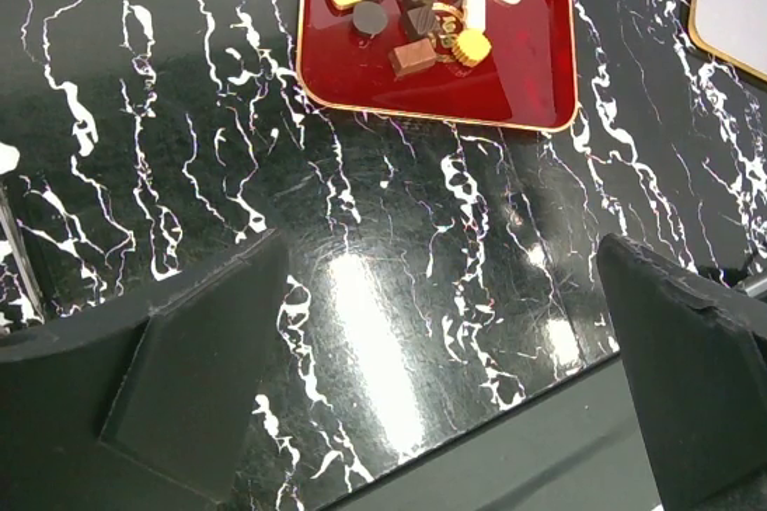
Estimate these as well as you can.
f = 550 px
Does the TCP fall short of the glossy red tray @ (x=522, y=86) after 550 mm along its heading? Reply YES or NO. NO
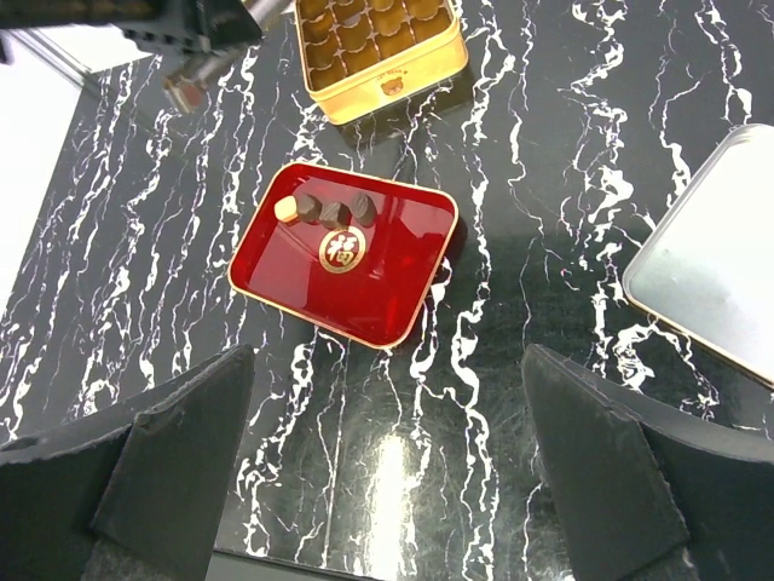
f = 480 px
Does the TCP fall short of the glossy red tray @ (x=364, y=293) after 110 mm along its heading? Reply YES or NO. YES
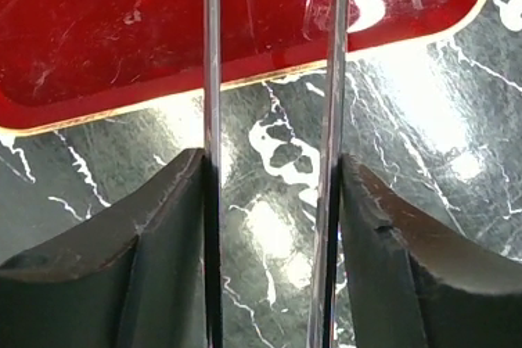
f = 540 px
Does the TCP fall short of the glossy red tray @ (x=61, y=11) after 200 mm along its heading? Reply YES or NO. NO
